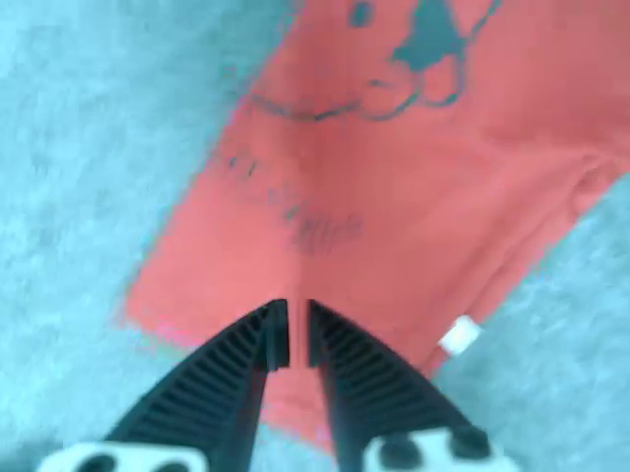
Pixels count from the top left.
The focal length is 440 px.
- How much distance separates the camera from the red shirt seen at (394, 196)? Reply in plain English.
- 19cm.
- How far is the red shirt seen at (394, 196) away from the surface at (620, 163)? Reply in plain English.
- My estimate is 9cm.
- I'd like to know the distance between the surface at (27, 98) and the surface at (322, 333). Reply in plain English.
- I get 16cm.
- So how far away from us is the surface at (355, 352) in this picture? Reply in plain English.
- 11cm.
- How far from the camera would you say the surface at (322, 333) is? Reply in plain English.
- About 12cm.
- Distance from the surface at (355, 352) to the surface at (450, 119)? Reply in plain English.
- They're about 11cm apart.
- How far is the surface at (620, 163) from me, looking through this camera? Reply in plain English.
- 18cm or so.
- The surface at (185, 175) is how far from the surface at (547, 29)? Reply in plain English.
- Close to 15cm.
